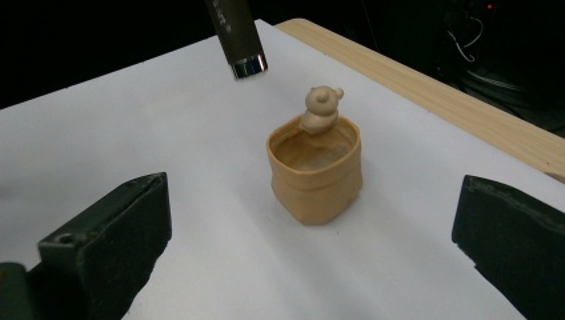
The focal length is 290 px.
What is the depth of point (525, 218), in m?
0.07
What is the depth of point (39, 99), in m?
0.47
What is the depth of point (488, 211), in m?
0.07
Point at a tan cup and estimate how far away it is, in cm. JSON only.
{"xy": [316, 183], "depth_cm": 21.9}
